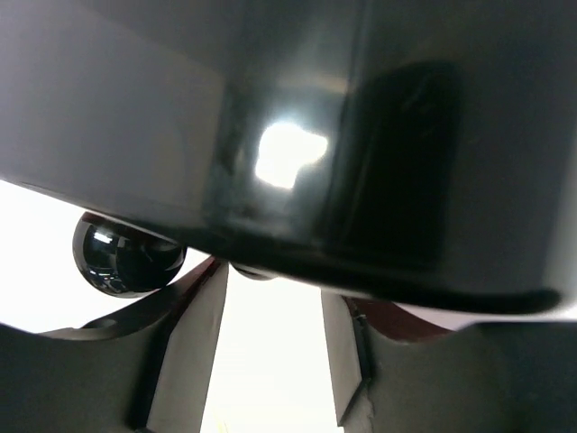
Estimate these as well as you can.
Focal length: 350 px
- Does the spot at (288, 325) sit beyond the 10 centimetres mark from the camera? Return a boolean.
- true
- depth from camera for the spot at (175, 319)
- 8.3 centimetres
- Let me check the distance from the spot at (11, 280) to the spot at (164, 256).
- 61.3 centimetres
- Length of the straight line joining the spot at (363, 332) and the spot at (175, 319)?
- 4.4 centimetres
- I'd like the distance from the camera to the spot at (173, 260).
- 10.8 centimetres
